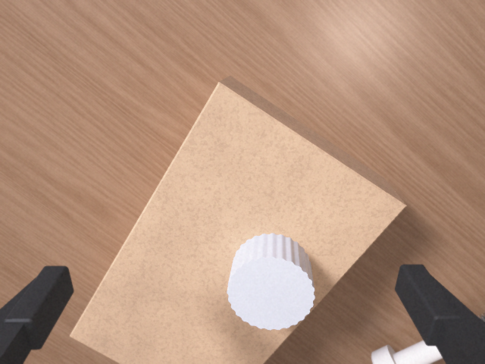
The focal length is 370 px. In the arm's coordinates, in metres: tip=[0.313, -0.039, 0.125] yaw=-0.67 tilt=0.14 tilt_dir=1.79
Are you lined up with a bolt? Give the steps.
Bolt: pixel (408, 354)
Spot straight below the gripper: (247, 217)
Offset right in the picture ≈ 0.090 m
Offset up in the picture ≈ -0.092 m
Picture right, in the arm's axes = (cos(yaw), sin(yaw)) = (cos(-0.67), sin(-0.67)) = (0.784, -0.621)
Picture up, in the arm's axes = (-sin(yaw), cos(yaw)) = (0.621, 0.784)
Move = offset right × picture right + offset up × picture up = 0.090 × (0.784, -0.621) + (-0.092) × (0.621, 0.784) = (0.013, -0.128) m
Target = tip + move = (0.313, -0.039) + (0.013, -0.128) = (0.326, -0.167) m
Length of the move = √(0.013² + (-0.128)²) = 0.129 m
Lined up (within 0.02 m)? 0.129 ≥ 0.02, so no
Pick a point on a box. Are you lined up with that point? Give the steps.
Box: pixel (214, 214)
Spot straight below the gripper: (247, 217)
Offset right in the picture ≈ -0.014 m
Offset up in the picture ≈ 0.000 m
Picture right, in the arm's axes = (cos(yaw), sin(yaw)) = (cos(-0.67), sin(-0.67)) = (0.784, -0.621)
Picture up, in the arm's axes = (-sin(yaw), cos(yaw)) = (0.621, 0.784)
Move = offset right × picture right + offset up × picture up = -0.014 × (0.784, -0.621) + 0.000 × (0.621, 0.784) = (-0.011, 0.009) m
Target = tip + move = (0.313, -0.039) + (-0.011, 0.009) = (0.302, -0.030) m
Length of the move = √((-0.011)² + 0.009²) = 0.014 m
Lined up (within 0.02 m)? 0.014 < 0.02, so yes
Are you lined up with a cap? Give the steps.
Cap: pixel (271, 282)
Spot straight below the gripper: (247, 217)
Offset right in the picture ≈ 0.011 m
Offset up in the picture ≈ -0.019 m
Picture right, in the arm's axes = (cos(yaw), sin(yaw)) = (cos(-0.67), sin(-0.67)) = (0.784, -0.621)
Picture up, in the arm's axes = (-sin(yaw), cos(yaw)) = (0.621, 0.784)
Move = offset right × picture right + offset up × picture up = 0.011 × (0.784, -0.621) + (-0.019) × (0.621, 0.784) = (-0.003, -0.022) m
Target = tip + move = (0.313, -0.039) + (-0.003, -0.022) = (0.310, -0.061) m
Length of the move = √((-0.003)² + (-0.022)²) = 0.022 m
Lined up (within 0.02 m)? 0.022 ≥ 0.02, so no
